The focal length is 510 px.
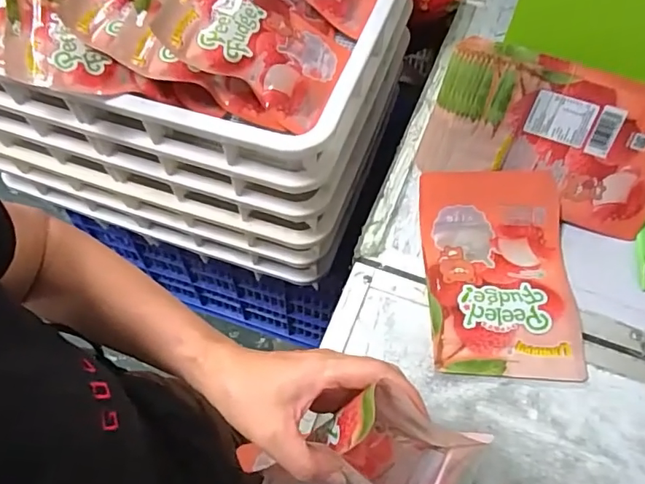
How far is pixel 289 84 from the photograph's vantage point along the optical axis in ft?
1.94

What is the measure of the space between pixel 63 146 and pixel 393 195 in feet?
1.52

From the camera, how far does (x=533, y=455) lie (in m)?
0.50

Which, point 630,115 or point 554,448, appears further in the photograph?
point 630,115

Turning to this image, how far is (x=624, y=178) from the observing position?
0.60 m

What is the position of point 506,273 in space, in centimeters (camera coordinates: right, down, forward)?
(21.4, 3.7, 60.3)

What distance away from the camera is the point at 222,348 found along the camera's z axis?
37.4cm

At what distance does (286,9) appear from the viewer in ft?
2.12

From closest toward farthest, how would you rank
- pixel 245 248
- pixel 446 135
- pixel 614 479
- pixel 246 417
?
pixel 246 417 < pixel 614 479 < pixel 446 135 < pixel 245 248

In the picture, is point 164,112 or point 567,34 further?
point 567,34

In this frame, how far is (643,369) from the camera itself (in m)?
0.55

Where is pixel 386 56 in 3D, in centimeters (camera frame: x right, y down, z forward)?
(9.6, -27.9, 77.3)

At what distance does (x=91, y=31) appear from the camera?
573 mm

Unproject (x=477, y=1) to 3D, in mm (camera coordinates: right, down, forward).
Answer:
(262, -408, 875)

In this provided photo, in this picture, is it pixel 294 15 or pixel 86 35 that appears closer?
pixel 86 35

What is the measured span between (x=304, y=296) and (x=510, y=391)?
55.8 centimetres

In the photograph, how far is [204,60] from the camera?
0.56 metres

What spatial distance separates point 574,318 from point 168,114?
19.87 inches

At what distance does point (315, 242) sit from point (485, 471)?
346 mm

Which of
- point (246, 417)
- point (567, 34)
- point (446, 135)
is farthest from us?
point (567, 34)

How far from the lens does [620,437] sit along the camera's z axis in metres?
0.51

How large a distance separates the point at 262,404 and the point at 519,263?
0.40m

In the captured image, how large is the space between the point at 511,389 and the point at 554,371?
0.166ft
